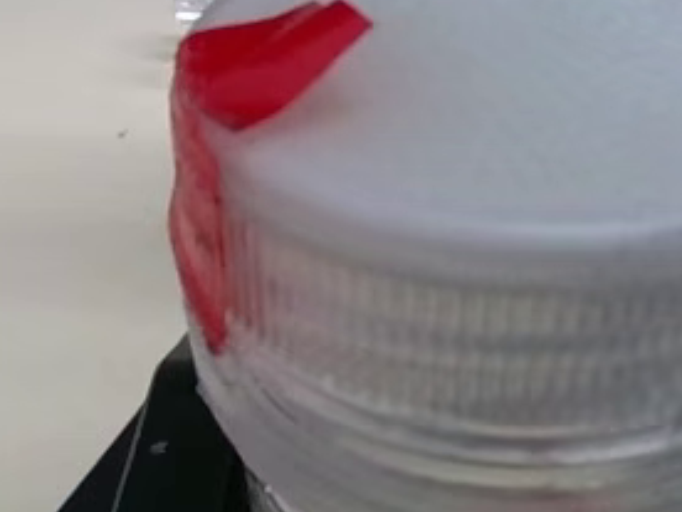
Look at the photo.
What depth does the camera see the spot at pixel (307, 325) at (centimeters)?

5.3

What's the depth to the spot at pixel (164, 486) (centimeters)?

6.4

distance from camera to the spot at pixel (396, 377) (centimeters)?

5.1

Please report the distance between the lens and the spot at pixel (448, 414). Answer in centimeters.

5.1

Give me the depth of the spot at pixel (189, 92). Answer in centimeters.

5.6

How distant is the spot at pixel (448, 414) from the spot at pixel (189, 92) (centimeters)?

2.3

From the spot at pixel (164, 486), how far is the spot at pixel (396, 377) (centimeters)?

2.1

